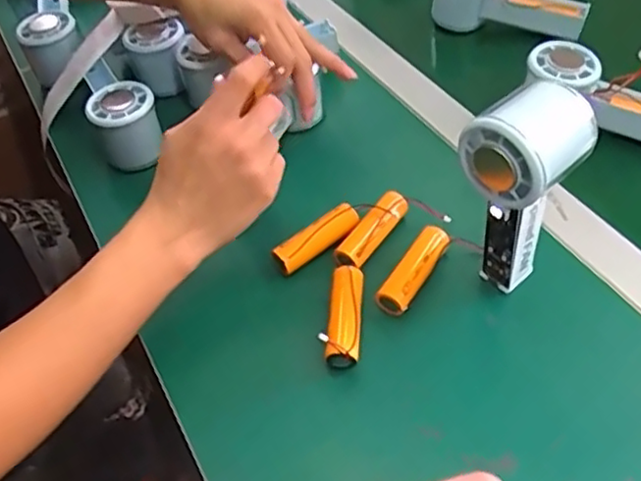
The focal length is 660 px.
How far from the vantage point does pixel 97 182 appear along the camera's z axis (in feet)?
2.045

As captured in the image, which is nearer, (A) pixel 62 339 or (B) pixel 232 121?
(A) pixel 62 339

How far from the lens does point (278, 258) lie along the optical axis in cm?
48.5

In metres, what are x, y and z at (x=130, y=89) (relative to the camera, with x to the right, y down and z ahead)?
(-0.163, -0.129, 0.568)

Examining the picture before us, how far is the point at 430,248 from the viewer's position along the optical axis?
1.560 feet

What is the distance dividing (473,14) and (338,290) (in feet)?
1.224

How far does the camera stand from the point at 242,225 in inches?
18.20

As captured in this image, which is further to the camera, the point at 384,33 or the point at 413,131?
the point at 384,33

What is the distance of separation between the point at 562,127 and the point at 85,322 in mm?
299

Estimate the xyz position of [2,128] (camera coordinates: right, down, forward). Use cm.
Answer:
(-60.6, -21.4, 126.2)

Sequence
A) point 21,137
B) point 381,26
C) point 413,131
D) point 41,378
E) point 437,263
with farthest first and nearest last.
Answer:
1. point 381,26
2. point 21,137
3. point 413,131
4. point 437,263
5. point 41,378

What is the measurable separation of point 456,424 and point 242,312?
166 mm

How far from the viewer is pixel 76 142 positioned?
2.073ft

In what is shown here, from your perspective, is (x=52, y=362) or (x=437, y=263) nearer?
(x=52, y=362)

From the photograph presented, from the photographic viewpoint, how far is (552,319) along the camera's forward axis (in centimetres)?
45.2

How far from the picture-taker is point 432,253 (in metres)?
0.473

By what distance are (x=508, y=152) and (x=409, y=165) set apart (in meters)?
0.253

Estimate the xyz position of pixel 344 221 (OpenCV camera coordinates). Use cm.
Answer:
(1.8, -1.4, 49.8)

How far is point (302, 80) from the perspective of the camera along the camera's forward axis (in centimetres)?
54.6

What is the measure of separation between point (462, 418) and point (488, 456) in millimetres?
27

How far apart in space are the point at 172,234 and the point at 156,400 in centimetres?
23.9

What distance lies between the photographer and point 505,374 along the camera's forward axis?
431mm

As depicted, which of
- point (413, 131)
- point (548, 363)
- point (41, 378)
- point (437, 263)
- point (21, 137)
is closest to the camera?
point (41, 378)
